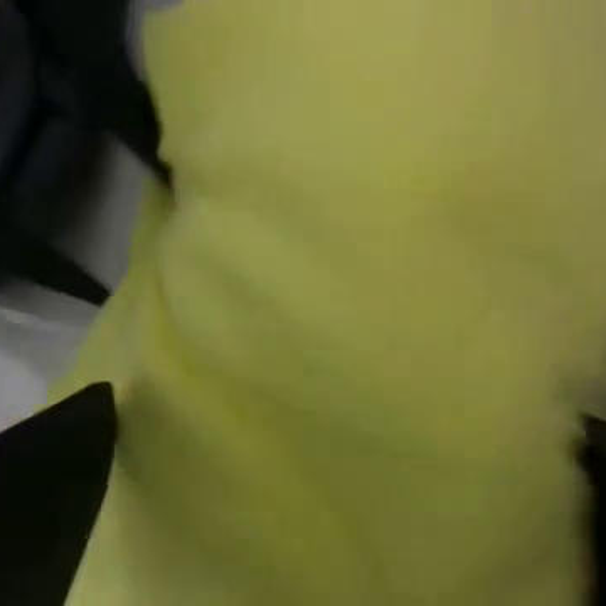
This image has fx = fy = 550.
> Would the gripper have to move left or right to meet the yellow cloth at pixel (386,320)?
right
